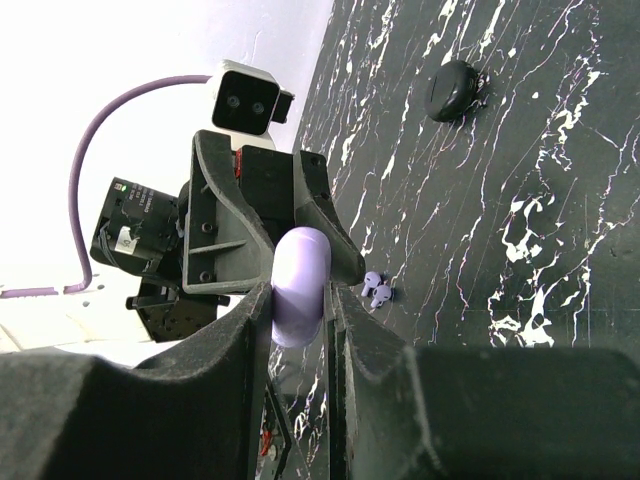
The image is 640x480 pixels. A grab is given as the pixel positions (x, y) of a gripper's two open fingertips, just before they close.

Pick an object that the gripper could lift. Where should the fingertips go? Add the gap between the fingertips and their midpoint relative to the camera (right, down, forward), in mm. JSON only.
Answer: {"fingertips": [[435, 135], [478, 50]], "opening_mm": 71, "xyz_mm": [111, -122, 321]}

